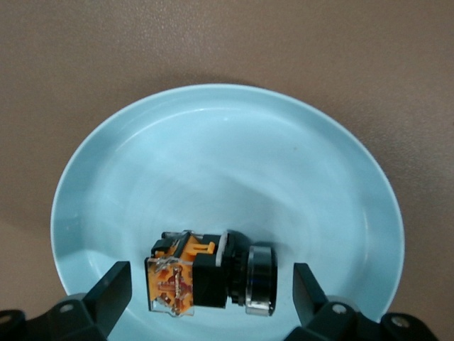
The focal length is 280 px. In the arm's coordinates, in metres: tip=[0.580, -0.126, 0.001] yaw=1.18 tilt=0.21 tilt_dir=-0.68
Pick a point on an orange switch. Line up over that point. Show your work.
Orange switch: pixel (209, 273)
Going straight down, the gripper lands at: (212, 277)
Offset right in the image ~ 0.003 m
Offset up in the image ~ 0.022 m
Image right, in the arm's axes = (cos(yaw), sin(yaw)) = (cos(1.18), sin(1.18)) = (0.381, 0.925)
Image up, in the arm's axes = (-sin(yaw), cos(yaw)) = (-0.925, 0.381)
Move = offset right * image right + offset up * image up = 0.003 * (0.381, 0.925) + 0.022 * (-0.925, 0.381) = (-0.019, 0.011) m
Target = tip + move = (0.580, -0.126) + (-0.019, 0.011) = (0.561, -0.115) m
Distance to move = sqrt((-0.019)**2 + 0.011**2) = 0.022 m
Already lined up (within 0.02 m)? 0.022 >= 0.02, so no
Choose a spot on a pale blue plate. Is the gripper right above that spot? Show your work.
Pale blue plate: pixel (213, 142)
Going straight down, the gripper lands at: (212, 277)
Offset right in the image ~ 0.004 m
Offset up in the image ~ 0.082 m
Image right, in the arm's axes = (cos(yaw), sin(yaw)) = (cos(1.18), sin(1.18)) = (0.381, 0.925)
Image up, in the arm's axes = (-sin(yaw), cos(yaw)) = (-0.925, 0.381)
Move = offset right * image right + offset up * image up = 0.004 * (0.381, 0.925) + 0.082 * (-0.925, 0.381) = (-0.074, 0.035) m
Target = tip + move = (0.580, -0.126) + (-0.074, 0.035) = (0.506, -0.091) m
Distance to move = sqrt((-0.074)**2 + 0.035**2) = 0.082 m
Lined up (within 0.02 m)? 0.082 >= 0.02, so no
